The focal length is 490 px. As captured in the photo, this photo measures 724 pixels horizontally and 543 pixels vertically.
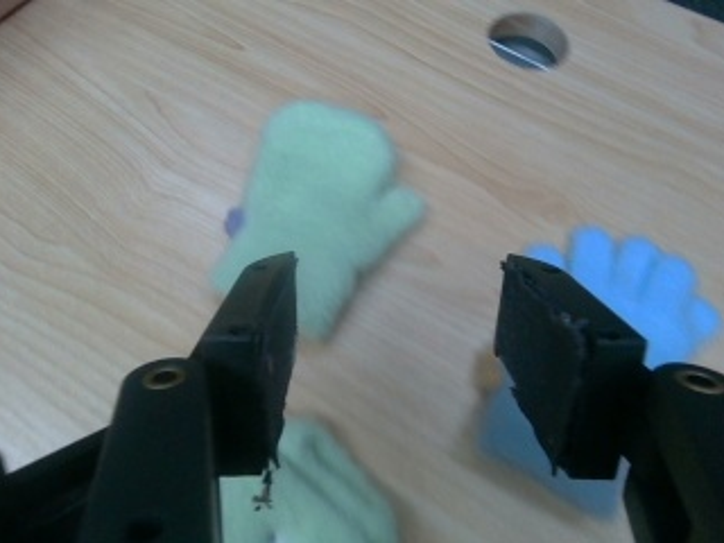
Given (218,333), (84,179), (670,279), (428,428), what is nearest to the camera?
(218,333)

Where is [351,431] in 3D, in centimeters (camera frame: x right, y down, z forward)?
(-0.4, 6.6, 20.5)

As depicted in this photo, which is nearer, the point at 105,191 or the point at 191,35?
the point at 105,191

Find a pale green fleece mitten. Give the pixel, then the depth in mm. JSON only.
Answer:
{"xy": [317, 209], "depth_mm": 224}

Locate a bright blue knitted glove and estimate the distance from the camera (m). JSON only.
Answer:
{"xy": [634, 290], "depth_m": 0.225}

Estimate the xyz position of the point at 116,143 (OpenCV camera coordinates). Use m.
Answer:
(-0.131, -0.068, 0.259)

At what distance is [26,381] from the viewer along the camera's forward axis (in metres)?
0.21

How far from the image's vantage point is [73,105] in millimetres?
268

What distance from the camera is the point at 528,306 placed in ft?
0.29

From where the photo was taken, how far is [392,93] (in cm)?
28.2

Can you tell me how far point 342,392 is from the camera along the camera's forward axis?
211 mm

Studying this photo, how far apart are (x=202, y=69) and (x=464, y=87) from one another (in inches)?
6.02

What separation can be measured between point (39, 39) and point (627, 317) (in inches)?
14.00

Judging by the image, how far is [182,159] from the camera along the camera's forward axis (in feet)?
0.84

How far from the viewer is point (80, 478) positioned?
63 millimetres

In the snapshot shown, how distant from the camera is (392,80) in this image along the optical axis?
286mm

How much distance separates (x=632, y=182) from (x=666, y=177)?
2.0 centimetres

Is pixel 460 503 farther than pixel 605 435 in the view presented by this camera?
Yes

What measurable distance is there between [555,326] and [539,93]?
24.6 cm
